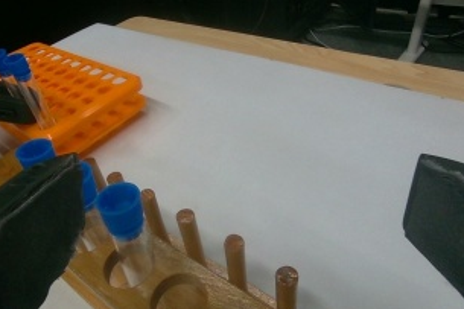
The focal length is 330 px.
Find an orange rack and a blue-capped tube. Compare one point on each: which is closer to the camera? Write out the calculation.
Orange rack: pixel (95, 98), depth ≈ 33.8 cm
Blue-capped tube: pixel (119, 204), depth ≈ 12.5 cm
Comparison: 12.5 < 33.8
Closer to the camera: blue-capped tube
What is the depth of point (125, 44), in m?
0.551
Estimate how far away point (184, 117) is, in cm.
37.2
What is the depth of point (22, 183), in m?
0.069
